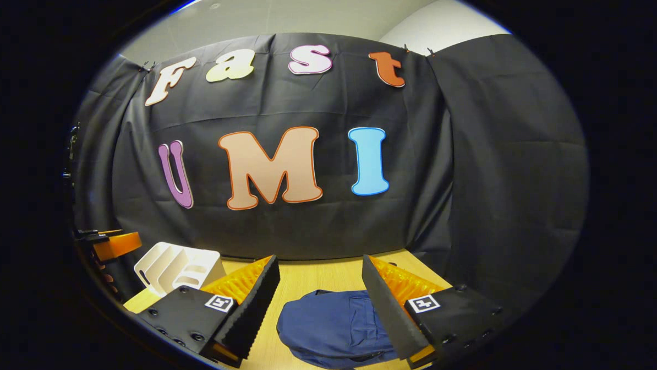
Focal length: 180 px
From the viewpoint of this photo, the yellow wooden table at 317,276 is 59.4 cm away.
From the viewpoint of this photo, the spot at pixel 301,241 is 65.8 cm away.
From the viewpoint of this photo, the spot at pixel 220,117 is 52.1 cm away.
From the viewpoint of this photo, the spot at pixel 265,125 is 56.6 cm away.
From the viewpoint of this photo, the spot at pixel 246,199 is 58.2 cm away.
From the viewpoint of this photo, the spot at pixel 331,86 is 64.0 cm away.
